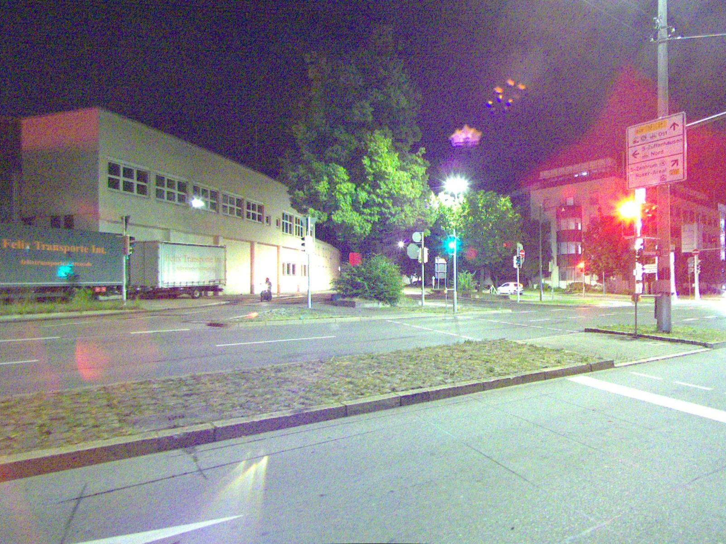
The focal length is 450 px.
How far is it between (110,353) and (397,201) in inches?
664

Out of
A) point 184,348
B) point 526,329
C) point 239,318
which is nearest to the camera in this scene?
point 184,348

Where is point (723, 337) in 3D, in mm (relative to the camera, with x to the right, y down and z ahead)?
(8826, 1530, 10567)

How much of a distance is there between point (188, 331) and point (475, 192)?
32532 mm

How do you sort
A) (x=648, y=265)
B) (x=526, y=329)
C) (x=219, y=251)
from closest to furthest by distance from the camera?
(x=526, y=329) < (x=219, y=251) < (x=648, y=265)

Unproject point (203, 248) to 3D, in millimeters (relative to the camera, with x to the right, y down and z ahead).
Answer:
(-11339, -1582, 32389)

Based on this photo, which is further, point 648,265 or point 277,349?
point 648,265

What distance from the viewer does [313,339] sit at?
34.1ft

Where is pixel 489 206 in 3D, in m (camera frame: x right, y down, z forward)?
(10.82, -5.37, 37.86)

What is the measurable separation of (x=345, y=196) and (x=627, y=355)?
53.8ft

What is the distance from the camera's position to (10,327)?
1209 centimetres

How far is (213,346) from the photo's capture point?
9096 millimetres

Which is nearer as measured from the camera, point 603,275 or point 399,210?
point 399,210

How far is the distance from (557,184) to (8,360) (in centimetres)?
7328

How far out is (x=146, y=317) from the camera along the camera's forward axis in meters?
15.2

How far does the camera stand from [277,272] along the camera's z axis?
49.5 m

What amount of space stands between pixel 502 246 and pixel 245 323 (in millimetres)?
30987

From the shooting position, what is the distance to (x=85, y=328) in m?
11.9

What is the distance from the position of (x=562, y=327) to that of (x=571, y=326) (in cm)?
75

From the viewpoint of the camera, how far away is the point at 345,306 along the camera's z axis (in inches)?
879

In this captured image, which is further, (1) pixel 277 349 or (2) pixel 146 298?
(2) pixel 146 298

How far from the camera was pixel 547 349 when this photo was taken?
8112mm

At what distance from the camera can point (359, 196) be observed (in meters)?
22.7
